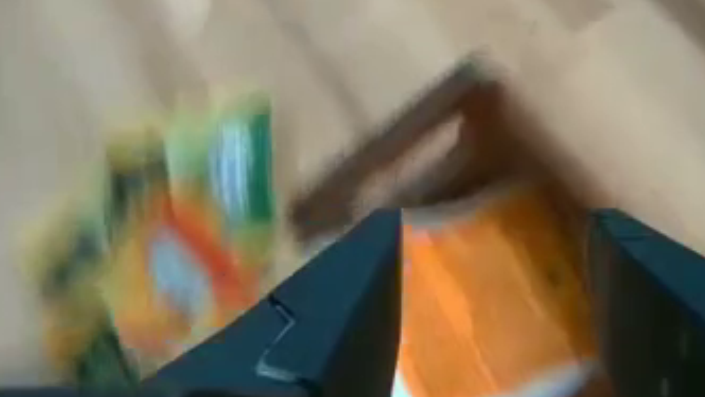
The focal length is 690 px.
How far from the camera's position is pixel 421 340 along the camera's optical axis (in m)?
0.179

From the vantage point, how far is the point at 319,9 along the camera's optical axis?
0.981ft

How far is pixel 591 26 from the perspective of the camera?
24.3 cm

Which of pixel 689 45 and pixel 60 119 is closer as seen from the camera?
pixel 689 45

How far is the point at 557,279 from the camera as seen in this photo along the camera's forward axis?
193 mm

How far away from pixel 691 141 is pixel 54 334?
249mm

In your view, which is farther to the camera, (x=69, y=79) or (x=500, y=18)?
(x=69, y=79)

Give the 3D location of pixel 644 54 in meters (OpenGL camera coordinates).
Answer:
(0.103, 0.051, -0.230)

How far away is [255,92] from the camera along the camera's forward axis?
0.960 ft

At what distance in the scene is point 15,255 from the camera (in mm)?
318

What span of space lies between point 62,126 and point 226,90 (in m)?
0.087

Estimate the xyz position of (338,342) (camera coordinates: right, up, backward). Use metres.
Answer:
(-0.001, -0.013, -0.068)

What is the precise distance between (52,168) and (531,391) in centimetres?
24.4

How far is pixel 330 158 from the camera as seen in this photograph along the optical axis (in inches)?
10.61

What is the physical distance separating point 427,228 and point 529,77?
0.083m

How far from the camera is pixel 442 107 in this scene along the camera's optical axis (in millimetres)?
185

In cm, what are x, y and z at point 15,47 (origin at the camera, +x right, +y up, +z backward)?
(-17.1, 7.8, -37.3)

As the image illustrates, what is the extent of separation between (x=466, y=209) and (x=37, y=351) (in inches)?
7.38

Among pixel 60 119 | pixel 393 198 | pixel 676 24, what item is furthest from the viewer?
pixel 60 119

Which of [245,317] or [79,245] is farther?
[79,245]

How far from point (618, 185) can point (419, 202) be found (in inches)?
2.68

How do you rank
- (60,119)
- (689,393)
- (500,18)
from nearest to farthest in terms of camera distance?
(689,393)
(500,18)
(60,119)

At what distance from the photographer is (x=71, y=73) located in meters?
0.349
